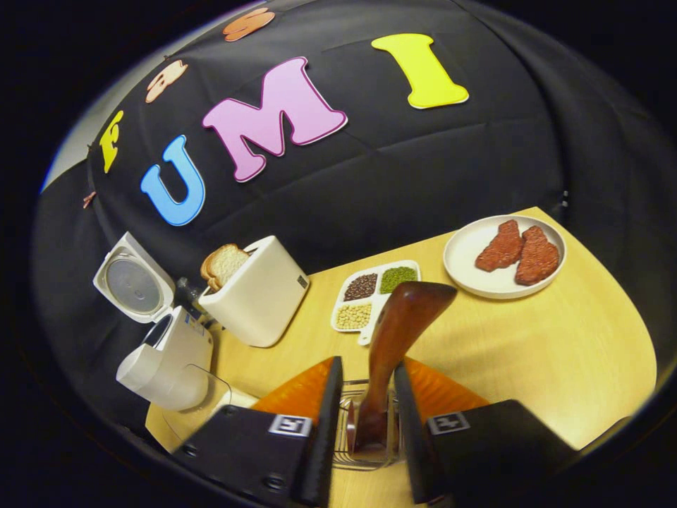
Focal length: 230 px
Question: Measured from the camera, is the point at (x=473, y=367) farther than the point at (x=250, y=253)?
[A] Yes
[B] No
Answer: B

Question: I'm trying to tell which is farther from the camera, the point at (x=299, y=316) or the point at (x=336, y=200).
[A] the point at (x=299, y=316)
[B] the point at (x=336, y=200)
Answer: B

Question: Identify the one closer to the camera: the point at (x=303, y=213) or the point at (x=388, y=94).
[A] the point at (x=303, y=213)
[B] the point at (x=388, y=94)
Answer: B

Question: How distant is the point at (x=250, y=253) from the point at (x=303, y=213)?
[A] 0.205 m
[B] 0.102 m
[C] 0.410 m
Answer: A

